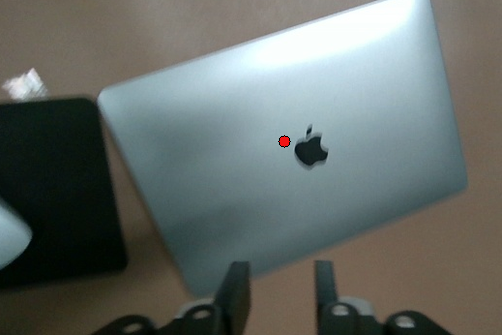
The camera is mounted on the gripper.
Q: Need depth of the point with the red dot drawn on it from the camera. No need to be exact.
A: Looks like 14in.
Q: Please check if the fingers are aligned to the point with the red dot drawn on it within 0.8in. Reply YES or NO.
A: NO
